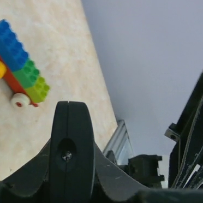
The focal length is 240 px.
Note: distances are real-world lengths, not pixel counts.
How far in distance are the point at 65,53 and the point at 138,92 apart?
1.199 ft

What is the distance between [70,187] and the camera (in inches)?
2.93

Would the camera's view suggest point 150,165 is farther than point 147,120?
No

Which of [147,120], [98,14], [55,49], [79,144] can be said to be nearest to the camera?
[79,144]

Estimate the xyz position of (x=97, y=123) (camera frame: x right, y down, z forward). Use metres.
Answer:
(-0.014, 0.063, 0.672)

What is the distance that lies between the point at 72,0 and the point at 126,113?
0.431 meters

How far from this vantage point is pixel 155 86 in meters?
0.830

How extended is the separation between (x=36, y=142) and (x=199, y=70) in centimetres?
58.5

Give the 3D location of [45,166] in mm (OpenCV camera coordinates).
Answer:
(-23, 26, 93)

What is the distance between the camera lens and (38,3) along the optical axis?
1.645 ft

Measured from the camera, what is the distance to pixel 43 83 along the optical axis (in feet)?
1.206

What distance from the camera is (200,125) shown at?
214mm

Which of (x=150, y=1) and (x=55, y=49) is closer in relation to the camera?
(x=55, y=49)

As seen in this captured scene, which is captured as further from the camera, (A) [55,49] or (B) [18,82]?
(A) [55,49]

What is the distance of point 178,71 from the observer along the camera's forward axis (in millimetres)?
794

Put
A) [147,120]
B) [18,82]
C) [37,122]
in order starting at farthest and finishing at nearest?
[147,120] > [37,122] > [18,82]

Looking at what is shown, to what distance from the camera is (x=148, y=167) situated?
552mm

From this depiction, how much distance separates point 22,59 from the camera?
32.6 centimetres

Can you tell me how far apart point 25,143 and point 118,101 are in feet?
1.808

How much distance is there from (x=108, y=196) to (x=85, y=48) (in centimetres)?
66.4

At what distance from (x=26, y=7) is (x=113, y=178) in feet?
1.472

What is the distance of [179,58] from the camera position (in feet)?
2.561

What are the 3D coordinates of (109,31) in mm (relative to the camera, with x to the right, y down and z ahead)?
(22, -234, 814)
